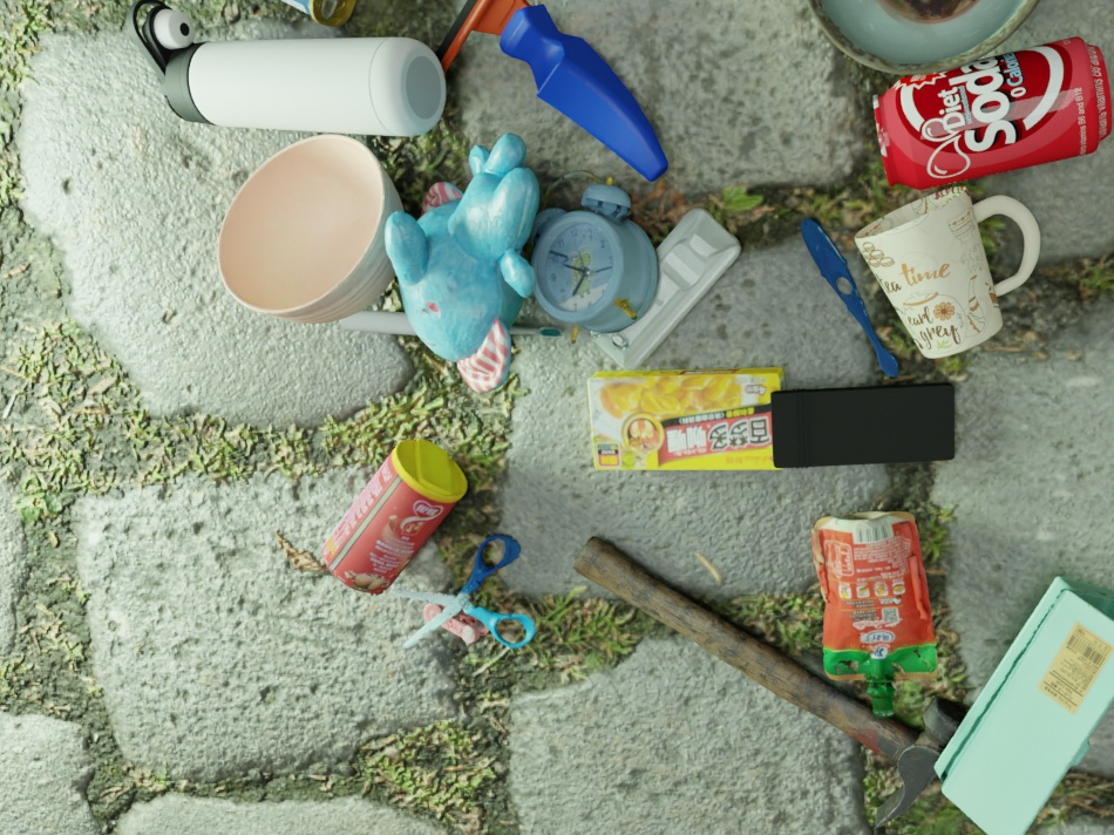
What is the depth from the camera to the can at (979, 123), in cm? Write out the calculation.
Edges: (878, 140), (1109, 89)
Actual size across the view ≈ 15.6 cm
Size in pixels = √((1109 - 878)² + (140 - 89)²) = 237 px
Focal length ≈ 1080 px
Depth = focal length × actual size / size in pixels = 1080 × 15.6 / 237 = 71.1 cm
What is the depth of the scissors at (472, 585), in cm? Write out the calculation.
Edges: (408, 637), (533, 637)
Actual size across the view ≈ 10.5 cm
Size in pixels = 533 - 408 = 125 px
Depth = focal length × actual size / size in pixels = 1080 × 10.5 / 125 = 90.7 cm
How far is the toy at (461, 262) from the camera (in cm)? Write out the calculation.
Edges: (506, 133), (490, 391)
Actual size across the view ≈ 18.4 cm
Size in pixels = √((506 - 490)² + (391 - 133)²) = 258 px
Depth = focal length × actual size / size in pixels = 1080 × 18.4 / 258 = 77.0 cm
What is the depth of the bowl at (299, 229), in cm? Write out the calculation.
Edges: (314, 135), (314, 323)
Actual size across the view ≈ 14.4 cm
Size in pixels = 323 - 135 = 188 px
Depth = focal length × actual size / size in pixels = 1080 × 14.4 / 188 = 82.7 cm
